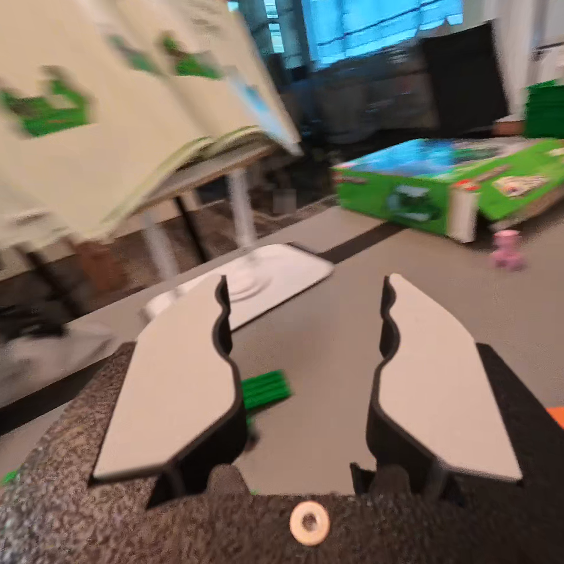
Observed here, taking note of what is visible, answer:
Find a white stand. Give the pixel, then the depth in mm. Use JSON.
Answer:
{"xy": [255, 280], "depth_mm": 437}

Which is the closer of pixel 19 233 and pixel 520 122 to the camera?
pixel 19 233

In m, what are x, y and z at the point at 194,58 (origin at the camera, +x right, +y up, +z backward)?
(-0.079, 0.207, -0.323)

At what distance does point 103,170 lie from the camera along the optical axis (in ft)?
0.80

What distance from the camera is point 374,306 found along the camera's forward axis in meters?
0.35

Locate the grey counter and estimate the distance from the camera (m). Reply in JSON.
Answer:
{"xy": [546, 330], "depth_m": 0.258}

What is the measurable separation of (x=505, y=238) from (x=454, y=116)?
116.1cm

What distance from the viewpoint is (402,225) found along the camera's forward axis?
0.50m

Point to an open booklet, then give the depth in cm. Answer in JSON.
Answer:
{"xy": [58, 80], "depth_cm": 24.1}

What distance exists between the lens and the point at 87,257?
2.25 metres

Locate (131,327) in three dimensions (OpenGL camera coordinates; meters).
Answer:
(-0.192, -0.062, -0.434)

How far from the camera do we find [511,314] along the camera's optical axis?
0.28 meters

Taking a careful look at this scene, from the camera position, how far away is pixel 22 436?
1.016ft

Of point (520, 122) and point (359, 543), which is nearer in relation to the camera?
point (359, 543)

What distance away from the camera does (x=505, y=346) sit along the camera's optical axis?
0.834 ft

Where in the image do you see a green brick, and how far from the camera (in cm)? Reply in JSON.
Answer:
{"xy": [265, 394], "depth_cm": 26.8}

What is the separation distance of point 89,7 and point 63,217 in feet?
0.54

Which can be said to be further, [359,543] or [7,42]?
[7,42]

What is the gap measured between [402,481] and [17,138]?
0.949 feet

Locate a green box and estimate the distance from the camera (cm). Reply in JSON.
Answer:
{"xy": [459, 180], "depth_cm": 40.3}

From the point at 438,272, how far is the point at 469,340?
31.6cm

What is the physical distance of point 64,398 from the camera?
13.50 inches
